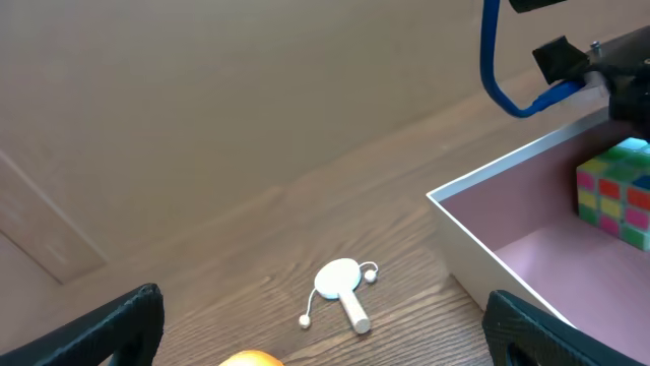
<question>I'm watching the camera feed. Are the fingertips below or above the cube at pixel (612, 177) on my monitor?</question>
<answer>In the picture, the fingertips are below the cube at pixel (612, 177).</answer>
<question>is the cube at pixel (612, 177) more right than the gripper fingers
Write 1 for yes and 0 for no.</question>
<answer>1</answer>
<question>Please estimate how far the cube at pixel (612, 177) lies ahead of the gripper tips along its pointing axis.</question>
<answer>The forward distance from the fingertips along the gripper's pointing direction to the cube at pixel (612, 177) is 0.152 m.</answer>
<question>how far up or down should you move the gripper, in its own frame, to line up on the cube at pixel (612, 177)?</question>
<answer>For the arm to point straight at the cube at pixel (612, 177), its up/down shift in the tool frame is 0.031 m down.</answer>
